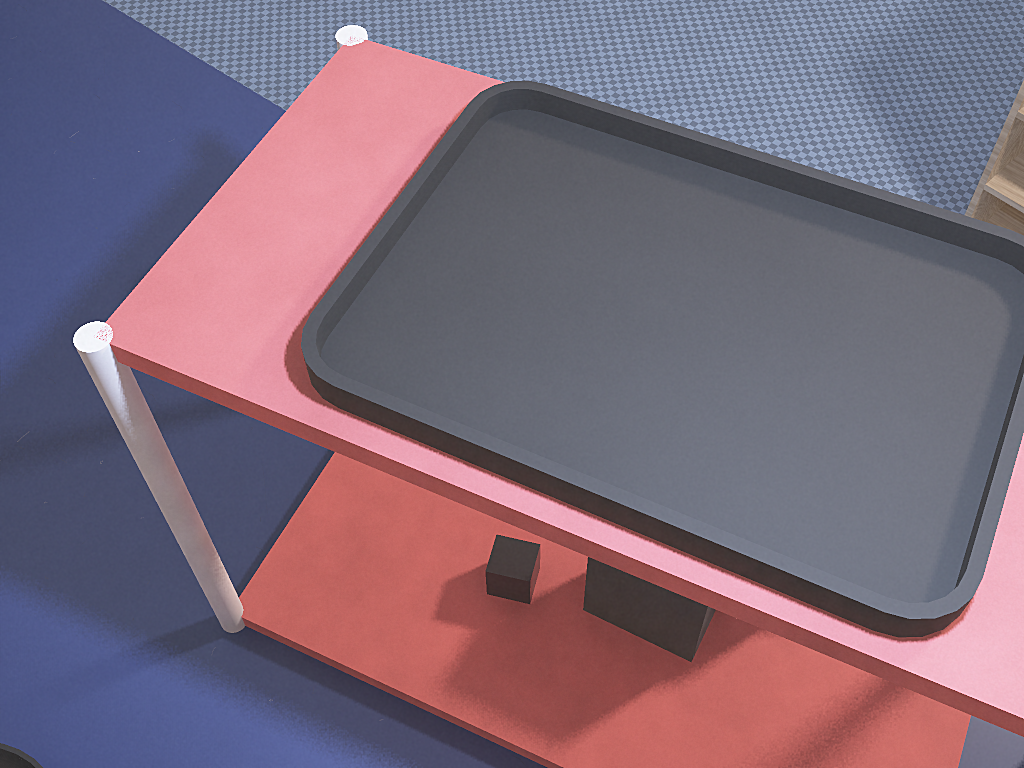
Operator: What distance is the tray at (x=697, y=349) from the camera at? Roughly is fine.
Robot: About 51 cm from the camera.
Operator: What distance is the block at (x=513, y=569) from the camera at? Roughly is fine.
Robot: About 74 cm from the camera.
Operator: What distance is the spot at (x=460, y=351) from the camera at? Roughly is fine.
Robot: About 51 cm from the camera.
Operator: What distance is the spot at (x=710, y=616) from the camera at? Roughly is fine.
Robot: About 73 cm from the camera.
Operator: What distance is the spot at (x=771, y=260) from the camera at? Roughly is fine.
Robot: About 54 cm from the camera.
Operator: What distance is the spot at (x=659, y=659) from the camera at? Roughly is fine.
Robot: About 74 cm from the camera.
